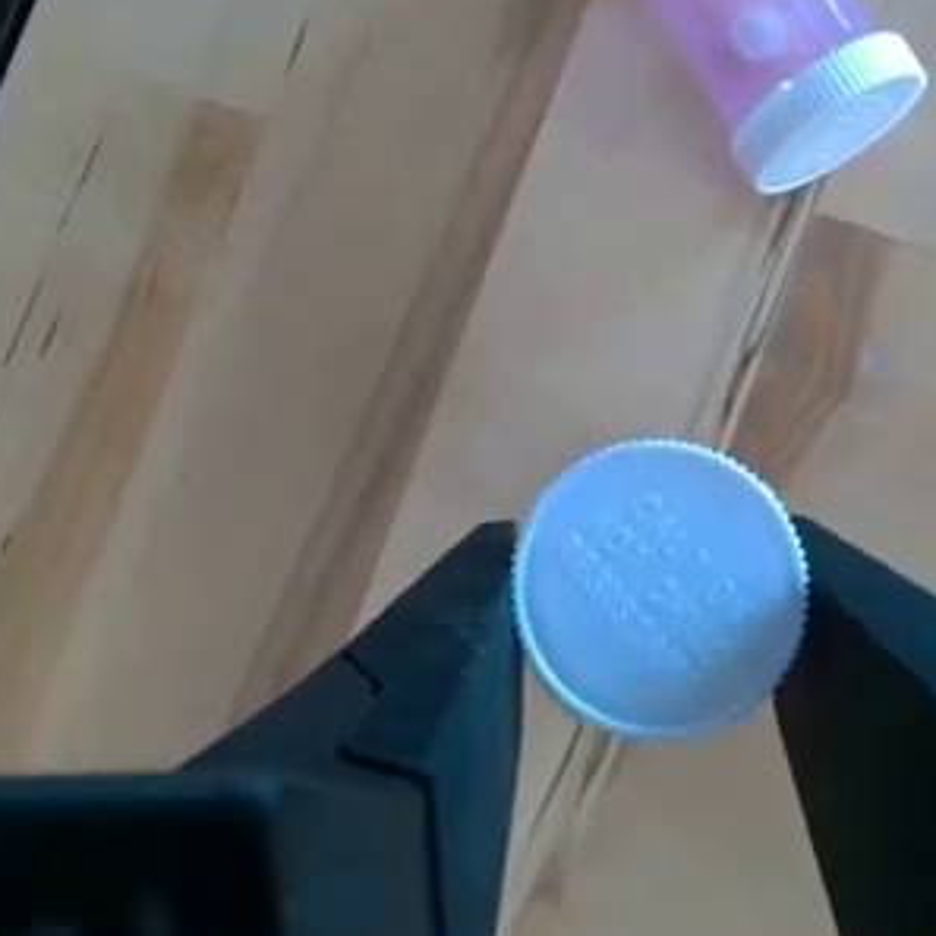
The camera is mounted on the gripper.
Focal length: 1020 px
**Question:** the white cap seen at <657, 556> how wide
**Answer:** about 2.5 centimetres

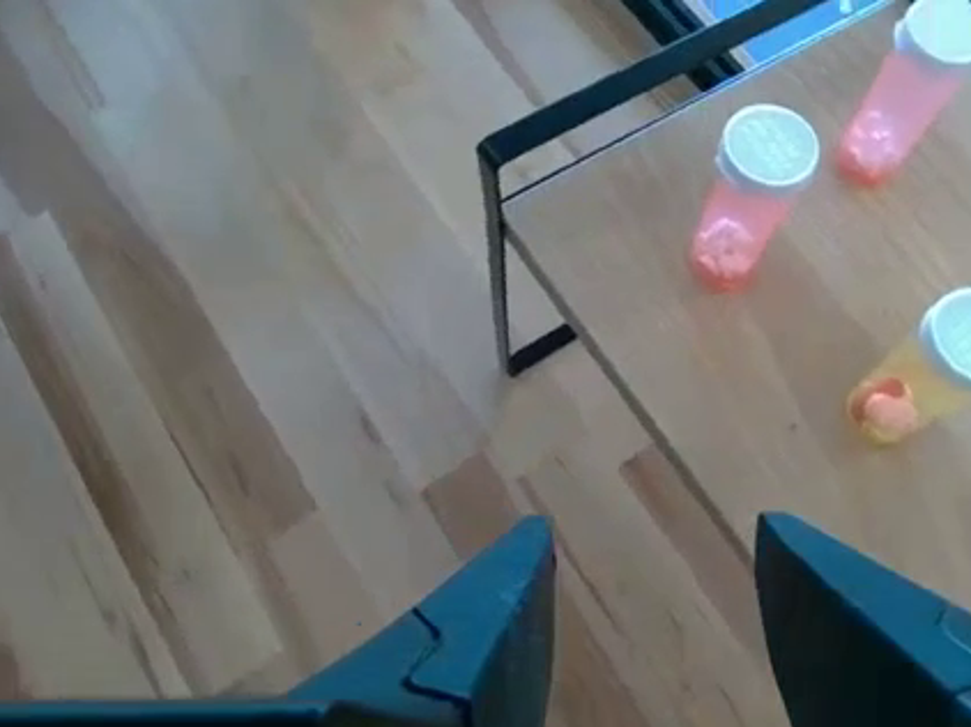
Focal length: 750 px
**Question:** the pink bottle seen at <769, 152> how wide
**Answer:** about 2.4 centimetres

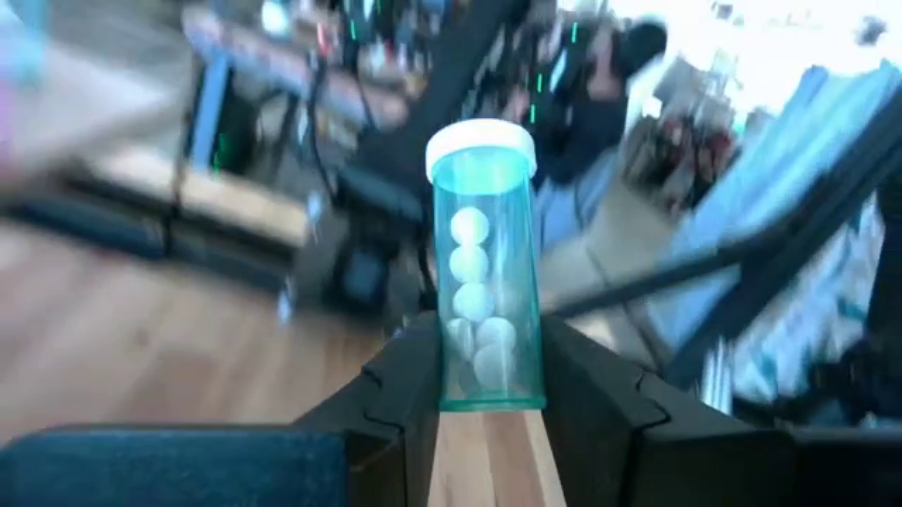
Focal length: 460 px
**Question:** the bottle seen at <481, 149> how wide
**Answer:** about 2.1 centimetres

